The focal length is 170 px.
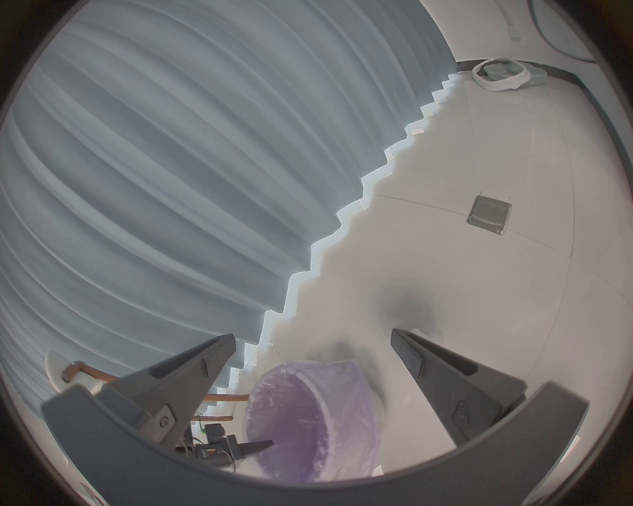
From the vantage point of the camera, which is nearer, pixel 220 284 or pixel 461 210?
pixel 461 210

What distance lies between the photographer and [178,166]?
353 mm

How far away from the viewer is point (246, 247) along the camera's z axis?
1.962ft

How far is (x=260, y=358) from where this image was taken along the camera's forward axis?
0.67 meters

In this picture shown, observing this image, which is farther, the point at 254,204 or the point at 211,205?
the point at 254,204

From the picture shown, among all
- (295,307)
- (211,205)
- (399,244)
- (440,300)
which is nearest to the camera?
(440,300)

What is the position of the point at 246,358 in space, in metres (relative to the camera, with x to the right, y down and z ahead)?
(-0.339, 0.513, 0.713)

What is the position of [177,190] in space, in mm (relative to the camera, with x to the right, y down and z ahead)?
(-393, -179, 383)

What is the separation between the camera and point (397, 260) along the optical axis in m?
0.49

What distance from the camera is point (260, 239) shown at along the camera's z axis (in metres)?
0.55

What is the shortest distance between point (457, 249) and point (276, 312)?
2.388ft

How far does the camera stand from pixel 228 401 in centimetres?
42.9

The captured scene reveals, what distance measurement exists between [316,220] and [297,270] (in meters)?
0.22

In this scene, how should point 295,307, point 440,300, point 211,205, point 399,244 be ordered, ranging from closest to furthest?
1. point 440,300
2. point 211,205
3. point 399,244
4. point 295,307

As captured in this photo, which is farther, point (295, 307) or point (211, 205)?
point (295, 307)

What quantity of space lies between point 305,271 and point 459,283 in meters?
0.55

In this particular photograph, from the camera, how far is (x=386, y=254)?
52.5 centimetres

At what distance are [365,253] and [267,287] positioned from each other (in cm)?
40.0

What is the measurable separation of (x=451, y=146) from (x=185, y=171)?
0.94m

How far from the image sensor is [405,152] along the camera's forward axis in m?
0.65

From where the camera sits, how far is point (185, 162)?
1.227 feet

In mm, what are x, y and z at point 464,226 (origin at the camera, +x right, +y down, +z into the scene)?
(421, -76, 383)

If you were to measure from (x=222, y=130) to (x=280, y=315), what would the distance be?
0.72m
